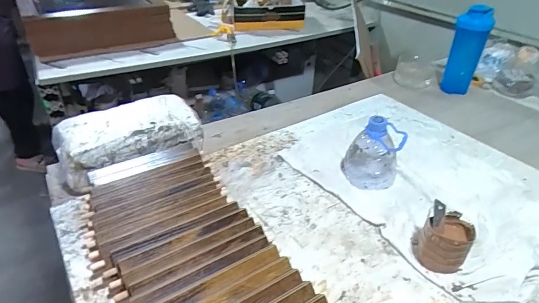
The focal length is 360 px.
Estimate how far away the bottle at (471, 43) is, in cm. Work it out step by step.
Edges: (483, 3), (446, 93)
Real size ≈ 25.3 cm
Size in the image = √((483 - 446)² + (93 - 3)²) = 97 px
Depth = focal length · real size / size in the image = 360 · 25.3 / 97 = 93.9 cm
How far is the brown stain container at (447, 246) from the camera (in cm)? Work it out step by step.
Edges: (411, 240), (475, 240)
Real size ≈ 9.1 cm
Size in the image = 475 - 411 = 64 px
Depth = focal length · real size / size in the image = 360 · 9.1 / 64 = 51.2 cm
